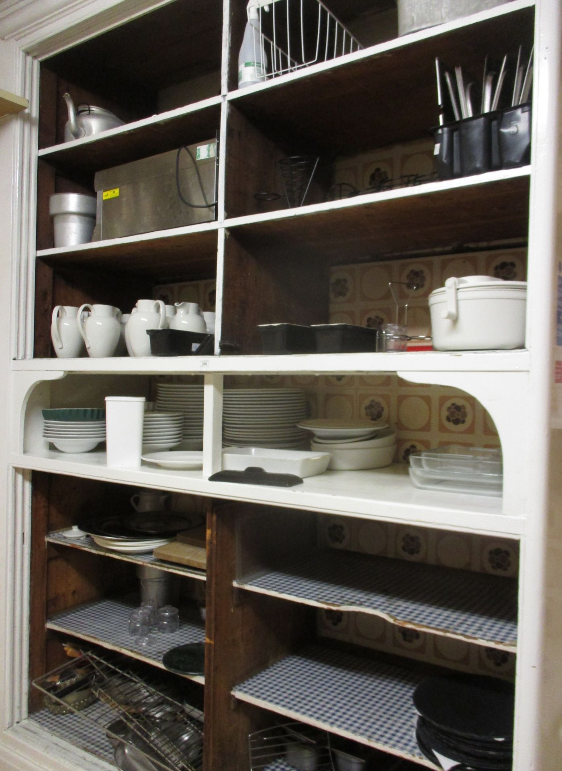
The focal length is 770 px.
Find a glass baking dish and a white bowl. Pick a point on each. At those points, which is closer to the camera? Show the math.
Glass baking dish: pixel (458, 470), depth ≈ 202.0 cm
White bowl: pixel (361, 458), depth ≈ 237.7 cm
Depths: 202.0 < 237.7
Closer: glass baking dish
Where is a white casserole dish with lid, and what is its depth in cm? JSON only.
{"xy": [478, 314], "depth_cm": 184.4}
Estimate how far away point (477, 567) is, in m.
2.428
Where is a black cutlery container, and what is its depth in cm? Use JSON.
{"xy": [483, 143], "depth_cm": 185.6}
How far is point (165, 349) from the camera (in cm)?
232.2
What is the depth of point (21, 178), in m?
2.739
